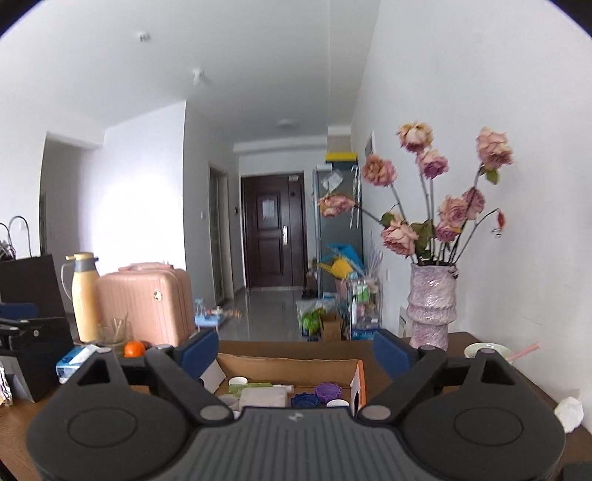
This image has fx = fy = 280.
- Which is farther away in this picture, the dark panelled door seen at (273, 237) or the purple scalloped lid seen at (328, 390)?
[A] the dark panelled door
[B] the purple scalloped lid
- A
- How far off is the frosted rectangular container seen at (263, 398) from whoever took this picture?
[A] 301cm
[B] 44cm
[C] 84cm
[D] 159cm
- B
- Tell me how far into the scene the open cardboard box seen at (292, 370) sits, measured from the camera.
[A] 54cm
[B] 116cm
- A
